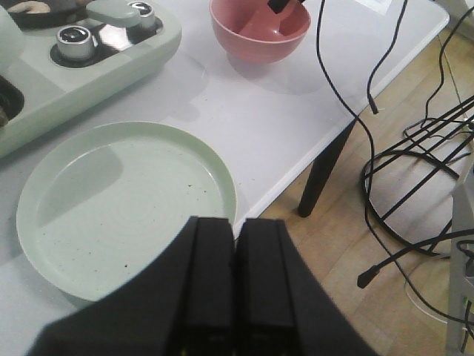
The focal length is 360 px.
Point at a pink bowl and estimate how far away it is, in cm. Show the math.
Position in the image: (257, 41)
Edge pixels: (214, 31), (306, 31)
Size in pixels = 306 - 214 = 92 px
True size ≈ 12.2 cm
Distance from the camera = focal length * true size / size in pixels = 360 * 12.2 / 92 = 47.7 cm
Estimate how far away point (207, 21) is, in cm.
56.0
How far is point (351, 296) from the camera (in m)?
1.167
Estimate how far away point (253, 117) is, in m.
0.444
